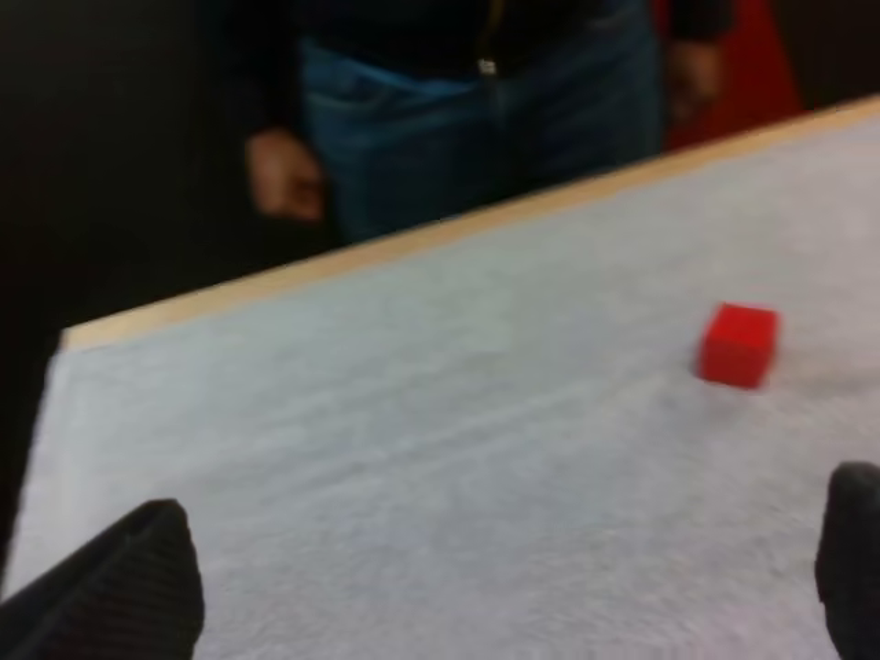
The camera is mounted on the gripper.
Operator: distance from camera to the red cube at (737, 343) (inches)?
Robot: 19.0 in
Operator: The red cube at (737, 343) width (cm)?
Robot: 4.0 cm
